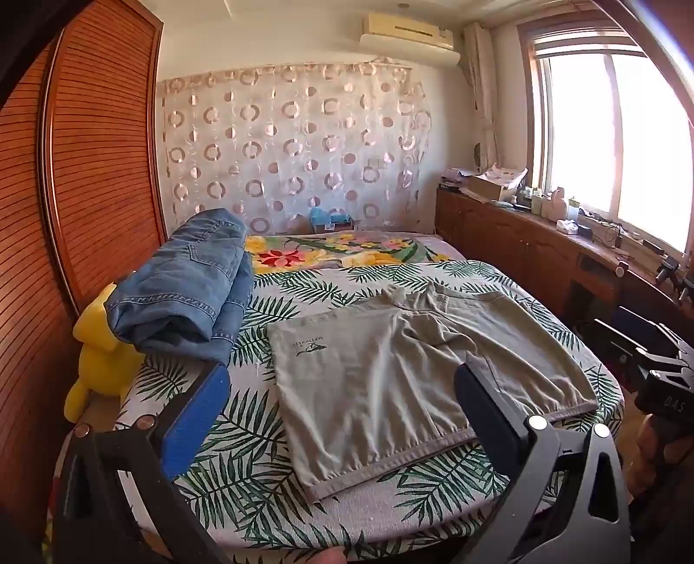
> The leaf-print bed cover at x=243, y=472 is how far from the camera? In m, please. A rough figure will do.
0.18 meters.
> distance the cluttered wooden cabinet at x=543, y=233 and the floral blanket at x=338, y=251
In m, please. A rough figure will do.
1.14 meters.
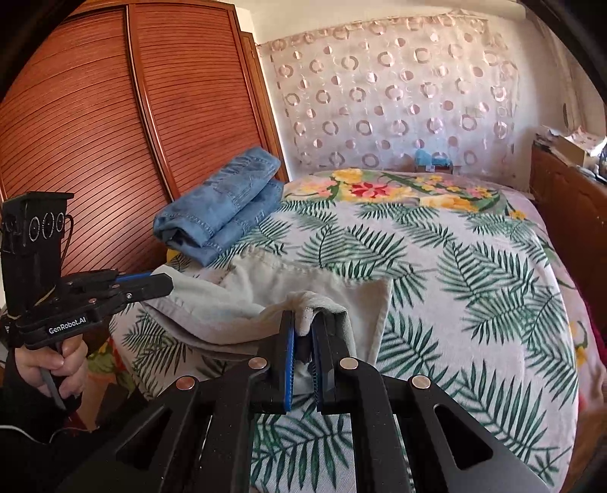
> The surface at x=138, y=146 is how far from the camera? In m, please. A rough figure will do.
0.68 meters.
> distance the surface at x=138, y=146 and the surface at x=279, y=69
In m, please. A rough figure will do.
1.76 meters.
